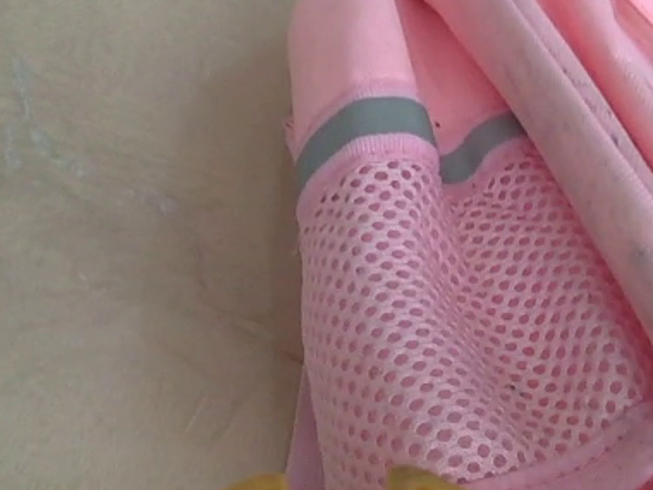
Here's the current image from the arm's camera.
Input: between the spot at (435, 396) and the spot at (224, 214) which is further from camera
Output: the spot at (224, 214)
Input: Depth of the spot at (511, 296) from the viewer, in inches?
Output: 5 inches
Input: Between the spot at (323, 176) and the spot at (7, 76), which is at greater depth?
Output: the spot at (7, 76)
